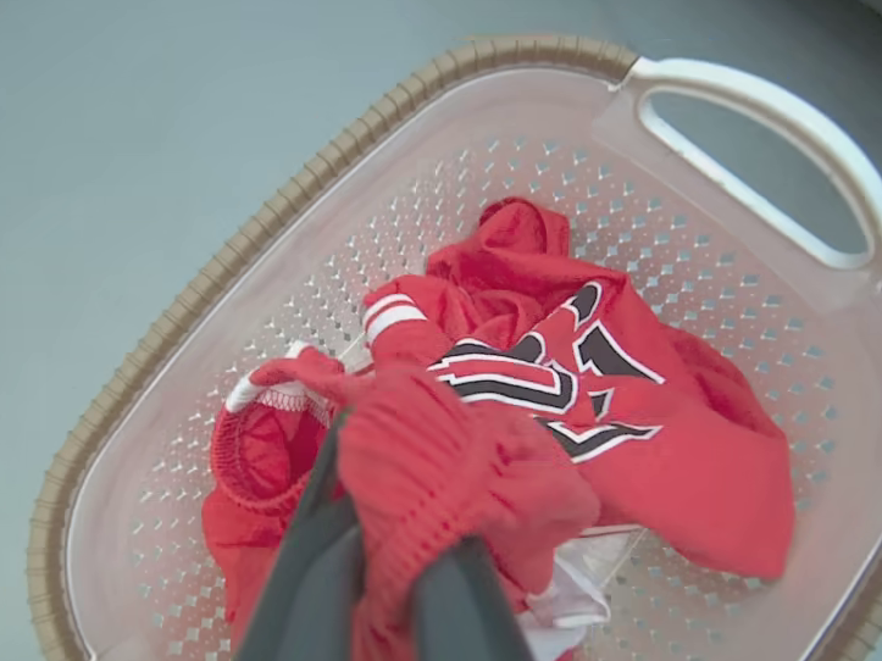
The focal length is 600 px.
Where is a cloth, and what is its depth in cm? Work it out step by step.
Position in the image: (528, 326)
Opposite edges: (427, 266), (794, 514)
Span in pixels = sqrt((794 - 427)**2 + (514 - 266)**2) = 443 px
Actual span ~ 19.4 cm
Distance from the camera = focal length * actual span / span in pixels = 600 * 19.4 / 443 = 26.3 cm
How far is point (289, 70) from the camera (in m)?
0.393
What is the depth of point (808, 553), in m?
0.210
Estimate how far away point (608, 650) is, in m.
0.263
